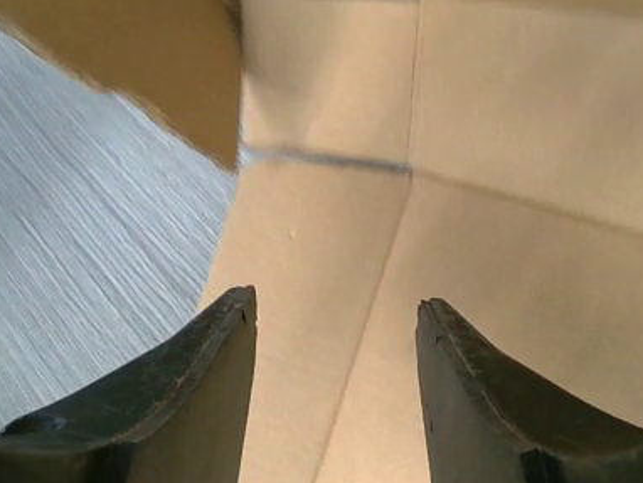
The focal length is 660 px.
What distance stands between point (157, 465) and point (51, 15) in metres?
0.113

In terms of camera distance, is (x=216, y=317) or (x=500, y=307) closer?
(x=216, y=317)

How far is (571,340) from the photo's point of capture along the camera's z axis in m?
0.195

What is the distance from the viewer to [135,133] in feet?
0.988

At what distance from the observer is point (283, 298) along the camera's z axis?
0.246m

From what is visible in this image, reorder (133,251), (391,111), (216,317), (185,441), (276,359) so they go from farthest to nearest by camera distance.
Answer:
(133,251)
(276,359)
(391,111)
(216,317)
(185,441)

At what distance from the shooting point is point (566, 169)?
0.195 m

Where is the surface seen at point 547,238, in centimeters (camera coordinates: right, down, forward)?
(7.0, -0.1, 20.0)

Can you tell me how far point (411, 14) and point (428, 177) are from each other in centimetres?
5.3

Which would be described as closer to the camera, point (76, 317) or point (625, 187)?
point (625, 187)

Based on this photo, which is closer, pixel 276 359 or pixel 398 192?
pixel 398 192

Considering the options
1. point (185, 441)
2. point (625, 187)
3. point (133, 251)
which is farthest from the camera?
point (133, 251)

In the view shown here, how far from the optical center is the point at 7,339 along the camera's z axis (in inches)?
13.27

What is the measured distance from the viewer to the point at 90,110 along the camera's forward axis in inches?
12.54

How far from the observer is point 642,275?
18.6 centimetres

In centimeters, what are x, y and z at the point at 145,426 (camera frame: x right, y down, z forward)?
(-2.0, 2.1, 7.5)

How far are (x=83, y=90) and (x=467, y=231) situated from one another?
20.9 cm

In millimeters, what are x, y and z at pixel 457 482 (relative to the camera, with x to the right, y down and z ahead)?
(20, 36, 98)

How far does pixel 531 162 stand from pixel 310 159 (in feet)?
0.263

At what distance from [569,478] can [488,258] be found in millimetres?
162

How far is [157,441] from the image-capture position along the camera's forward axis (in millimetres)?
75

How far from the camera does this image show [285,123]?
0.242 metres

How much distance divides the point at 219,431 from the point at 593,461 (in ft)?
0.255
